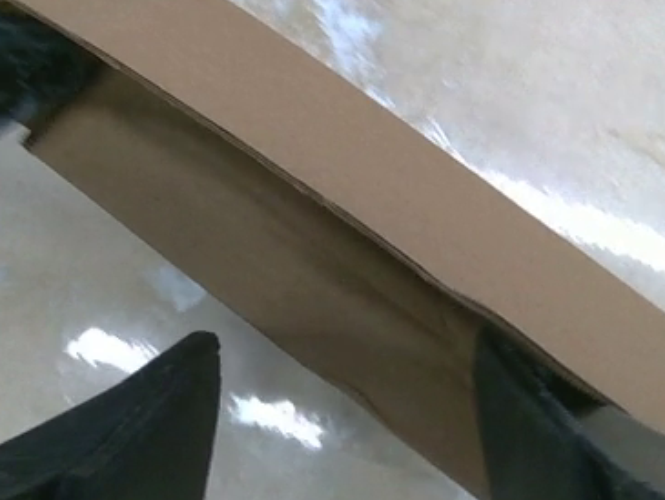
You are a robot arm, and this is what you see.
Say the depth of the point at (246, 234). Use inches. A rough figure will do. -> Looks like 6 inches.
Range to the point at (430, 373) in inches? A rough figure will do. -> The camera is 6 inches from the point at (430, 373).
the depth at the point at (13, 426) in inches? A rough figure will do. -> Somewhere near 10 inches.
How far from the camera would you say the point at (370, 380) is in inches? A rough figure will do. -> I'd say 6 inches.
Estimate, in the real 3D scene, the distance from the point at (166, 406) to the point at (246, 234). Use inches. A rough figure will do. -> They're about 2 inches apart.
how far apart the point at (4, 351) and the point at (370, 380)
Use inches. A rough figure will do. -> roughly 6 inches
